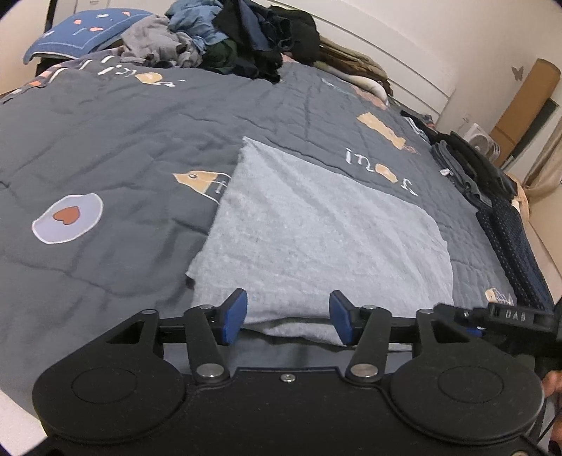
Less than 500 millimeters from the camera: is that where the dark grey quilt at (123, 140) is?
Yes.
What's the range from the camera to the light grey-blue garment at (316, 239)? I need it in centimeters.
Approximately 25.9 centimeters.
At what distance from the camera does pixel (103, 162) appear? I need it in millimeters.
Approximately 234 millimeters.
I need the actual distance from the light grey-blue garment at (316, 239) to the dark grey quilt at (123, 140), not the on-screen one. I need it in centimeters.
Approximately 26.6 centimeters.
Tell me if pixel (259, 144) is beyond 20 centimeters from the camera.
Yes.
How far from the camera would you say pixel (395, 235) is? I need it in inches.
Approximately 12.9 inches.
